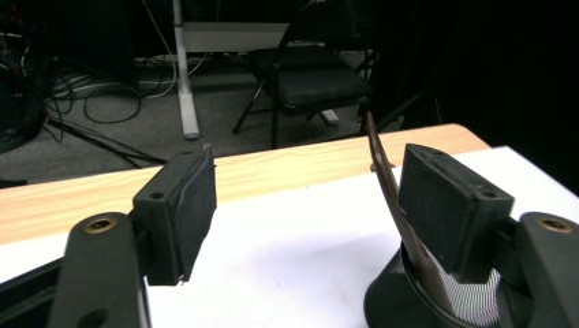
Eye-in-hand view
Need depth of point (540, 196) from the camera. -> Roughly 43.5 cm from the viewpoint.
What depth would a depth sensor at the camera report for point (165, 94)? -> Looks like 164.5 cm.
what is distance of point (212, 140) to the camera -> Roughly 142.4 cm.
